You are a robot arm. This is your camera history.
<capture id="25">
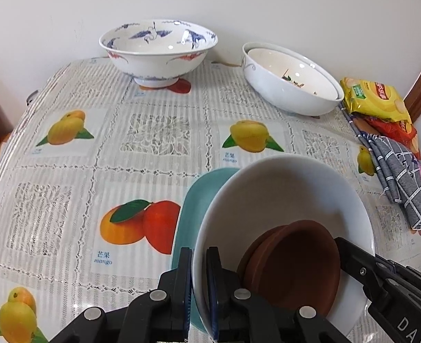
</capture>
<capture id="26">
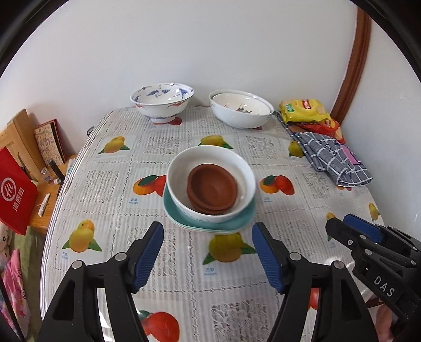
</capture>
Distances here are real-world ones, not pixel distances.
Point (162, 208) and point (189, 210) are 9.6 centimetres apart.
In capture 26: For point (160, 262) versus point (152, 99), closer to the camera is point (160, 262).
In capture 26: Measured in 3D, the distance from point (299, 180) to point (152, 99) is 48.3 centimetres.
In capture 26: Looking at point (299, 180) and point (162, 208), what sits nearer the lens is point (162, 208).
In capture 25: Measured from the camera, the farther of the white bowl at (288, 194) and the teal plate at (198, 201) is the teal plate.
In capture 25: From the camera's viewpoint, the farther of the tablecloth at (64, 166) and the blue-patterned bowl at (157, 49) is the blue-patterned bowl.
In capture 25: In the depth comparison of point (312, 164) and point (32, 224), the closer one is point (312, 164).
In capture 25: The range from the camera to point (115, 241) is 17.0 centimetres.
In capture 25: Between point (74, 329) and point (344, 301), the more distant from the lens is point (344, 301).
